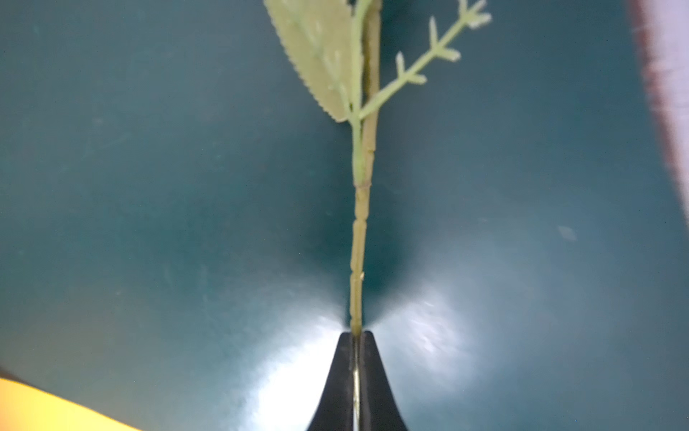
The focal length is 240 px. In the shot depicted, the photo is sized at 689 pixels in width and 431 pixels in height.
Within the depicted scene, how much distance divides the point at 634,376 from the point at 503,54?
0.472ft

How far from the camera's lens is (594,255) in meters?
0.098

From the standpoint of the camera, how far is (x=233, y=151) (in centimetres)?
9.3

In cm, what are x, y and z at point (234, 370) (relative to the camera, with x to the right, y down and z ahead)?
(-5.2, 6.8, 10.9)

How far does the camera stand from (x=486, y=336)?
105mm

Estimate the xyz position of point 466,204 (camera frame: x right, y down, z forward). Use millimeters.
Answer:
(46, -2, 95)

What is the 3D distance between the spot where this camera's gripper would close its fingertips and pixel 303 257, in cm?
3.7

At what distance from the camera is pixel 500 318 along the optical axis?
0.339ft

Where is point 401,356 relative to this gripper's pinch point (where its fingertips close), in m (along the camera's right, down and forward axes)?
(0.024, 0.011, 0.013)

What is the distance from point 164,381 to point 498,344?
152mm

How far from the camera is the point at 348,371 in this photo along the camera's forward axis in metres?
0.077

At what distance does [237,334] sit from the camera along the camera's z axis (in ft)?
0.349

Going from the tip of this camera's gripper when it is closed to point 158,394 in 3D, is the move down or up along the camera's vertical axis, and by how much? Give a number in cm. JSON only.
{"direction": "down", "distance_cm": 3.0}

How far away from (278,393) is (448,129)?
0.130 meters

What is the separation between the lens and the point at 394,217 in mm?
96

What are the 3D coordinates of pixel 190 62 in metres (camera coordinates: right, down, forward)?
(-0.058, -0.051, 0.088)

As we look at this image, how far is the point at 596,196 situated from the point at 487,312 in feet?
0.196

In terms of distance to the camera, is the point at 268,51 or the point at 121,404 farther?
the point at 121,404

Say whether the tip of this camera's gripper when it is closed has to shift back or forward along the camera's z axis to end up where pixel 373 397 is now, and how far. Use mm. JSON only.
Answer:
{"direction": "back", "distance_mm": 26}

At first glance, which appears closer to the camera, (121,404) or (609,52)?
(609,52)

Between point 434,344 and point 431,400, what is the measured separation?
2.8cm

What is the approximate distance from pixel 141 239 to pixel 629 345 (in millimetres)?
213

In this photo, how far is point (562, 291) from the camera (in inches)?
3.97

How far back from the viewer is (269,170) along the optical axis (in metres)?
0.094
